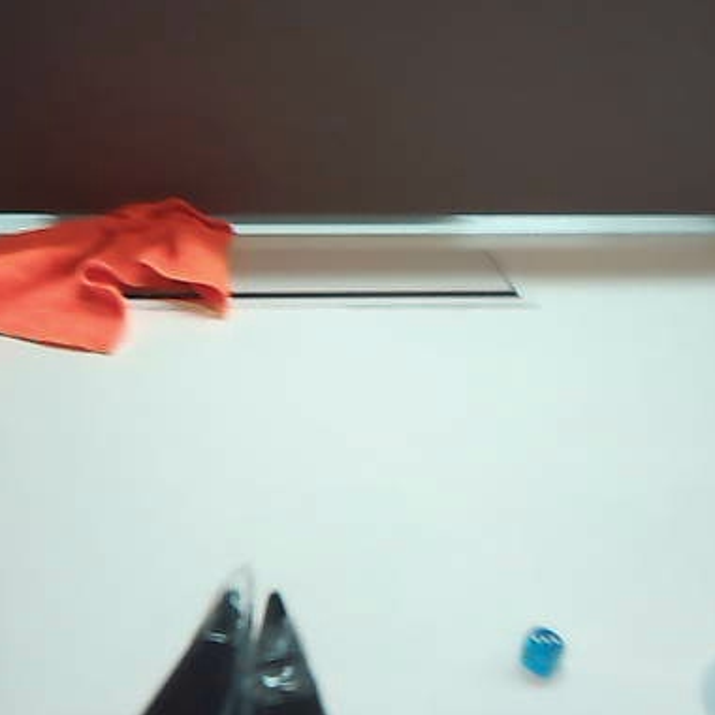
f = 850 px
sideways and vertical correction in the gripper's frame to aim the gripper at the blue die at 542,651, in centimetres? Right: 8 centimetres; down: 19 centimetres.
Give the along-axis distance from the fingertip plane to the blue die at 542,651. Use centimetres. 14 centimetres.
